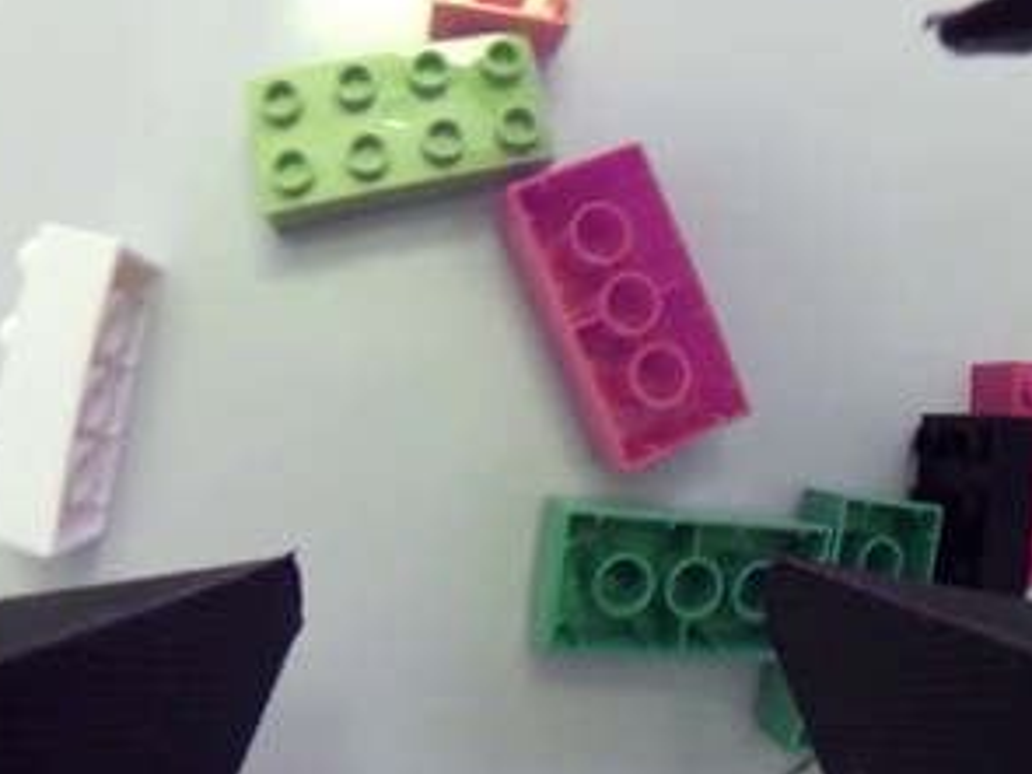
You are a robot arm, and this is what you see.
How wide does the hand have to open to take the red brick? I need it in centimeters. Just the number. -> 3.5
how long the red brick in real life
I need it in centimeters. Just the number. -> 6.4
